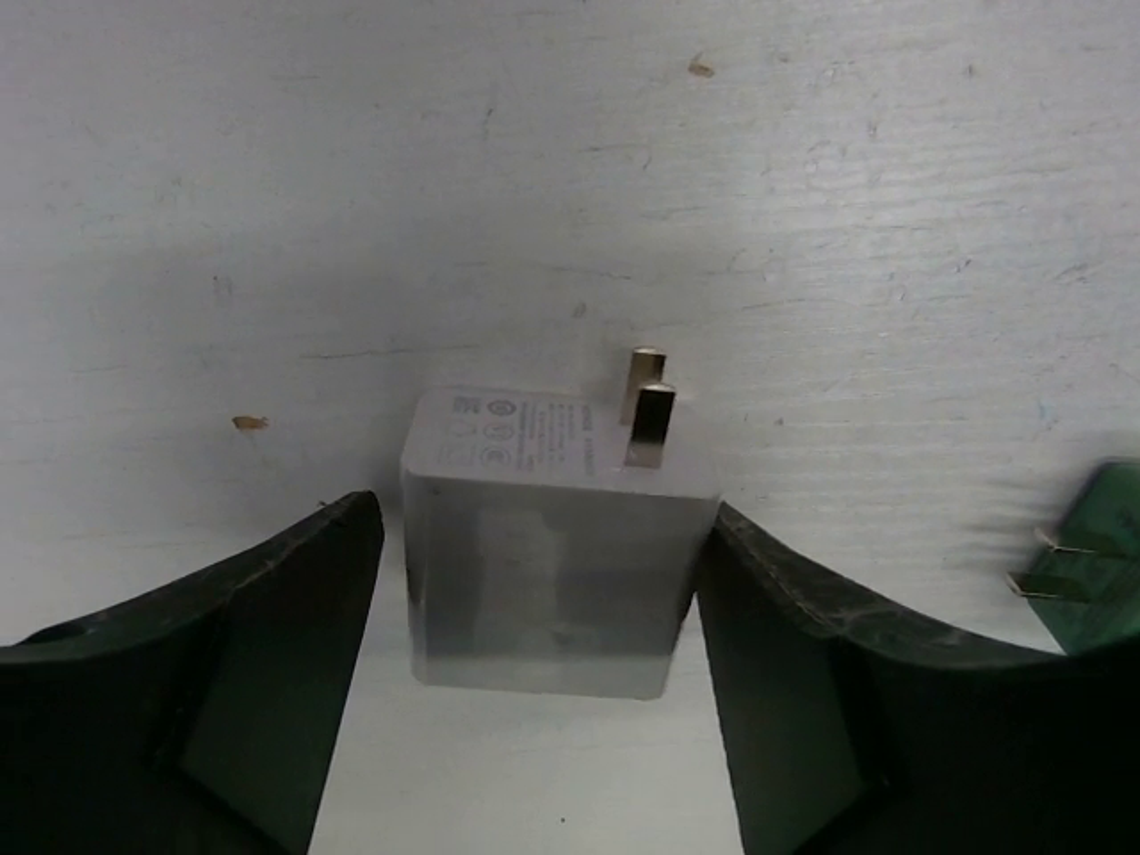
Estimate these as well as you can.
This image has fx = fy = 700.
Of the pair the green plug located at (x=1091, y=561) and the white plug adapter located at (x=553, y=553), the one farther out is the green plug.
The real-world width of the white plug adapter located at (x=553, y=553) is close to 5.2 cm.
